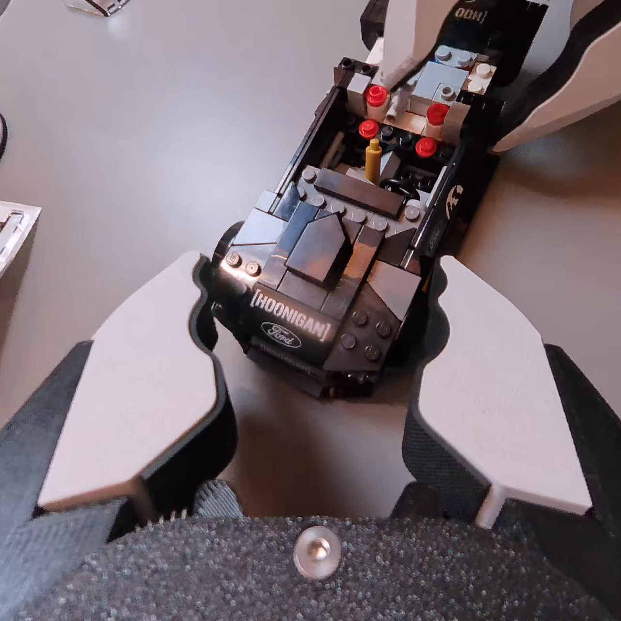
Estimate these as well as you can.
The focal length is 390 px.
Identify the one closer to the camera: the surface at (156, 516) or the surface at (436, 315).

The surface at (156, 516) is closest.

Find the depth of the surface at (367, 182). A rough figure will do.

Close to 14 centimetres.

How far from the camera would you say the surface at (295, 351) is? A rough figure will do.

The surface at (295, 351) sits about 12 centimetres away.

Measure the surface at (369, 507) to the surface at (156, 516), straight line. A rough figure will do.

Around 9 centimetres.

